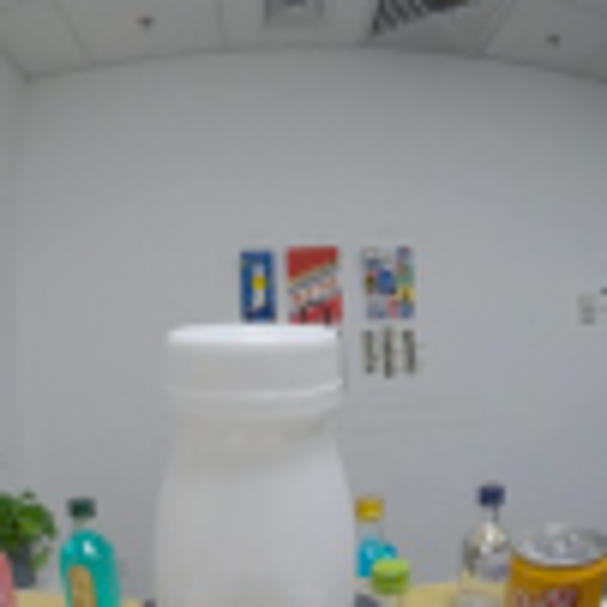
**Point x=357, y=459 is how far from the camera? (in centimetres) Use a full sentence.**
The camera sees point x=357, y=459 at a depth of 203 cm.

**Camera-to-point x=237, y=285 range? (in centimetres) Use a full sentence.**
Point x=237, y=285 lies at roughly 206 cm from the camera.

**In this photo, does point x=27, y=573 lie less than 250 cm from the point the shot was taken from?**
Yes

